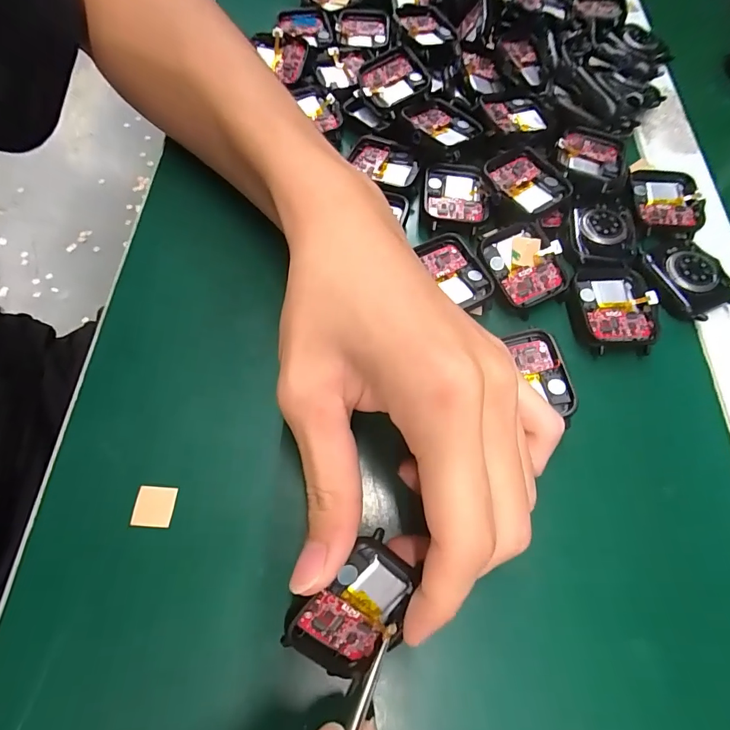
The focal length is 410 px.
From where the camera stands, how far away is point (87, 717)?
0.474ft

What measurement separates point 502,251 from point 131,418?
0.633 feet

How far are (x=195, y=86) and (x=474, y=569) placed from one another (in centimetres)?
24.0

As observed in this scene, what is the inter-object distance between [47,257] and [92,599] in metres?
1.296

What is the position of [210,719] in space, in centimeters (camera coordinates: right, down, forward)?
(-5.5, 12.7, 14.9)

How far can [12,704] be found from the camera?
0.474 ft

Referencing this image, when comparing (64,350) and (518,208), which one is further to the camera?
(64,350)

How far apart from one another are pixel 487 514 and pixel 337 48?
30.5 cm

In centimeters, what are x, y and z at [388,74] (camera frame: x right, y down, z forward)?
(1.5, -18.0, 25.7)

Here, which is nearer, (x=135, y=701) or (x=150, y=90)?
(x=135, y=701)

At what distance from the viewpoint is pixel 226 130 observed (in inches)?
7.43

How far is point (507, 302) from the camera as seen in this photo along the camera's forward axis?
0.678ft

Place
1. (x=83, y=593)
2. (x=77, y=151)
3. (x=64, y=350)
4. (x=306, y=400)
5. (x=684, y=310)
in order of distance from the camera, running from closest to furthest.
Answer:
(x=306, y=400) < (x=83, y=593) < (x=684, y=310) < (x=64, y=350) < (x=77, y=151)

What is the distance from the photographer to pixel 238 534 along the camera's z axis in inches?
6.98

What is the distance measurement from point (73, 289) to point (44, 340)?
92.5cm

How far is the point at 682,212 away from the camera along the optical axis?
233 mm

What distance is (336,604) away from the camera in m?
0.143

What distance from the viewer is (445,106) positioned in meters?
0.252

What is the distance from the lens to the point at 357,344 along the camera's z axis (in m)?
0.134

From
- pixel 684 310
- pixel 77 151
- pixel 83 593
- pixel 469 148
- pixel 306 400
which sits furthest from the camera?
pixel 77 151

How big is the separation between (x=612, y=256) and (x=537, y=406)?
0.113 meters

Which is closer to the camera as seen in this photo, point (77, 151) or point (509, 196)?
point (509, 196)

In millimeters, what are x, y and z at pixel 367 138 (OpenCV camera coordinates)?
(2, -136, 248)
